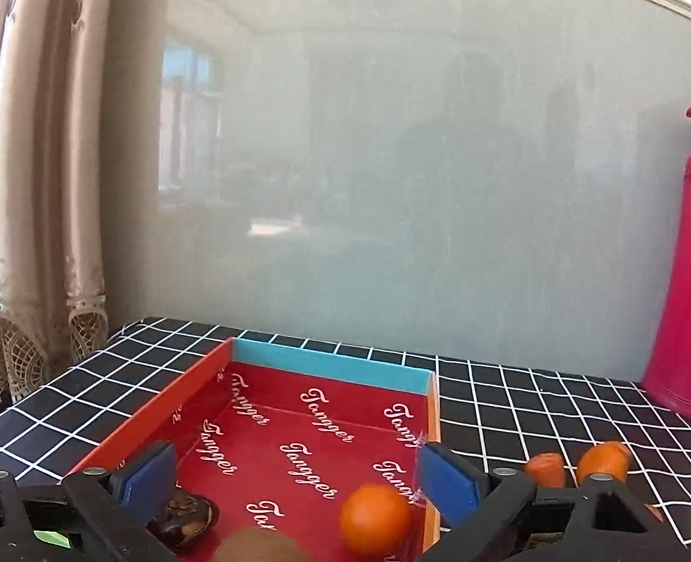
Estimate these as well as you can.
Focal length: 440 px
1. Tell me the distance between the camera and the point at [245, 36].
Maybe 500 millimeters.
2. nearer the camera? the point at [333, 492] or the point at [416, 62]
The point at [333, 492] is closer to the camera.
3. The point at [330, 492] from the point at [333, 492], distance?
~2 millimeters
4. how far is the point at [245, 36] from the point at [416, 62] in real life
Looks like 216 millimeters.
